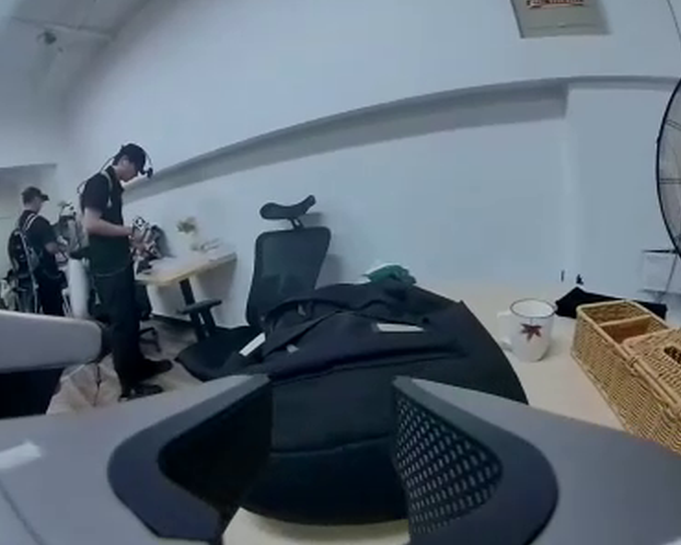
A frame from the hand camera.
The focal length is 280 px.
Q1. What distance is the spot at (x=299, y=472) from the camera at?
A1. about 18 cm

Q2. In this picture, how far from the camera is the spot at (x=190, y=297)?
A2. about 189 cm

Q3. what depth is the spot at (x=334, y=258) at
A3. about 167 cm

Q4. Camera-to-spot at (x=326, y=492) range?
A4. about 19 cm

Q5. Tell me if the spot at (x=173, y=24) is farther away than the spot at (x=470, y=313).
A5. yes

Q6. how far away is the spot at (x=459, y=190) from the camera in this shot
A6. about 128 cm

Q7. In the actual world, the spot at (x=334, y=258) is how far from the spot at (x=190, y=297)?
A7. about 112 cm

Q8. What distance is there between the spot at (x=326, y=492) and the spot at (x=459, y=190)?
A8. about 137 cm

